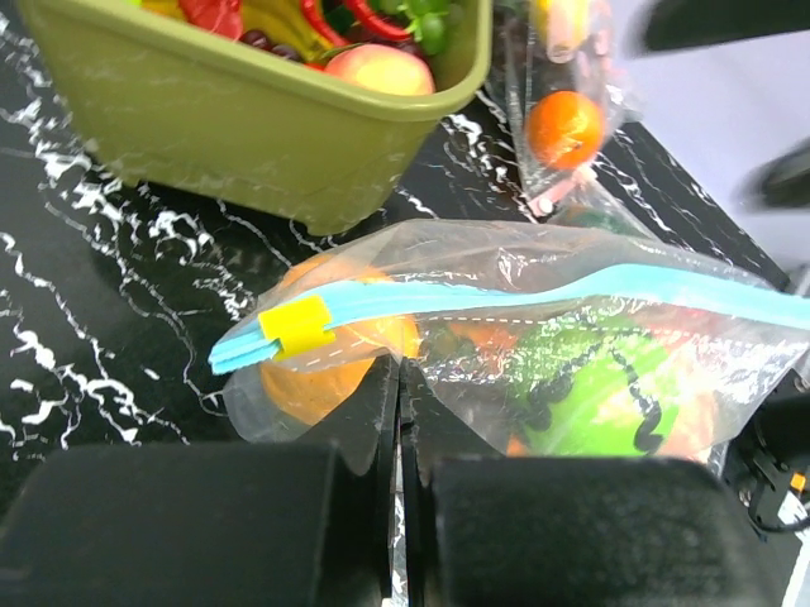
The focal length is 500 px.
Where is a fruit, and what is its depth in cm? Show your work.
Pixel: (563, 125)
Endpoints: (534, 154), (595, 105)
Size in pixels = sqrt((595 - 534)^2 + (154 - 105)^2) = 78 px
Actual size: about 7.4 cm
Distance = focal length * actual size / size in pixels = 500 * 7.4 / 78 = 47.4 cm
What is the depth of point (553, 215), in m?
0.504
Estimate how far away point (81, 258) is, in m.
0.331
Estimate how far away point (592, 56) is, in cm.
50.2
